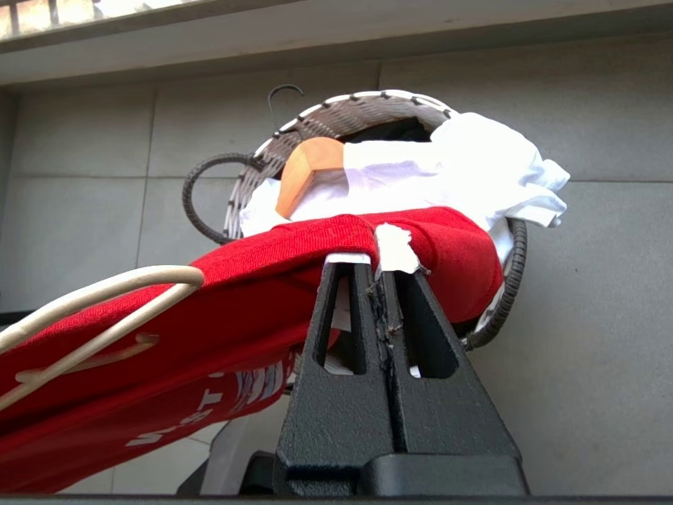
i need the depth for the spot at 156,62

102.9 cm

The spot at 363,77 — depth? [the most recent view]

92.1 cm

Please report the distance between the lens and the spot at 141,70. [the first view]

109.0 cm

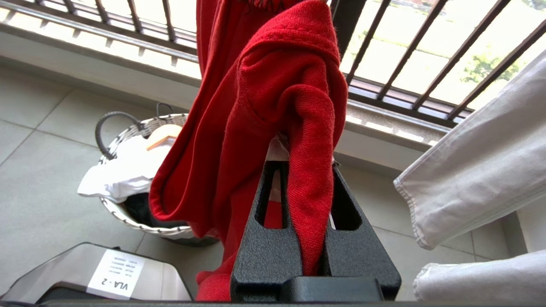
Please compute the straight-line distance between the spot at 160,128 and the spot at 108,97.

63.7 cm

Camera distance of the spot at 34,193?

97.1 cm

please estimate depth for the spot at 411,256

100.1 cm

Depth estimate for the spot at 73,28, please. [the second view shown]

103.7 cm

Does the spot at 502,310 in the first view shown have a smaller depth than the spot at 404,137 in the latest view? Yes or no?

yes

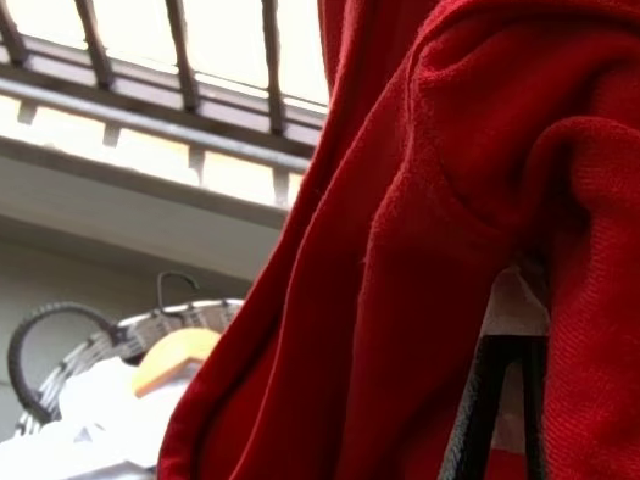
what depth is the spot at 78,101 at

126.7 cm

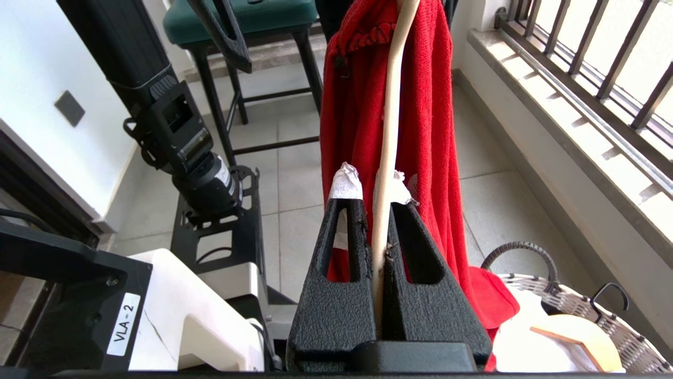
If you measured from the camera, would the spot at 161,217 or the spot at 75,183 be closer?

the spot at 75,183

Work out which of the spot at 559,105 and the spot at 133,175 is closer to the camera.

the spot at 559,105

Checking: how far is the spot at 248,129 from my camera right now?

158.7 cm

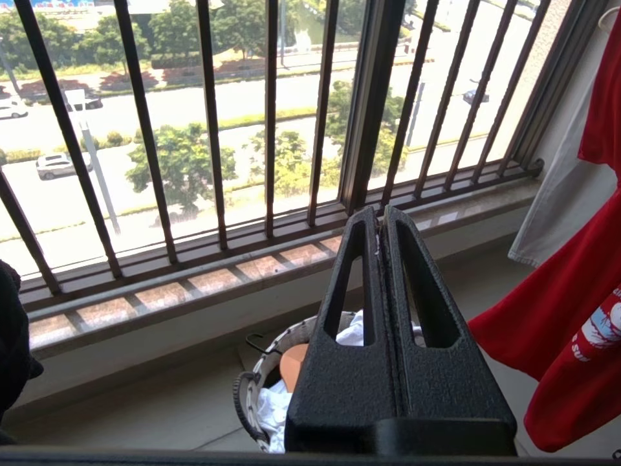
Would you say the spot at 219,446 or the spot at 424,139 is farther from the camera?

the spot at 424,139

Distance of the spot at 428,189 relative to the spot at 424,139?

20.2 cm

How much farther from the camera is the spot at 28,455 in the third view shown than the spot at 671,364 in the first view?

18.8 cm

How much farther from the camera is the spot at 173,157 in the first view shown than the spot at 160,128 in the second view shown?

32.9 cm

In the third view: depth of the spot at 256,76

117.8 cm

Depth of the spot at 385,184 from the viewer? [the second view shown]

116.8 cm

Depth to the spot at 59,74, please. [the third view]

125.8 cm

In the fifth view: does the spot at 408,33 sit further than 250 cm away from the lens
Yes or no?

no

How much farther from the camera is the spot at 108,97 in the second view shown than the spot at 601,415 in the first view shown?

52.2 cm

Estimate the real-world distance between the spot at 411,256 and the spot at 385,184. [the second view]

29.6 cm

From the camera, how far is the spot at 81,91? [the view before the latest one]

120.3 cm

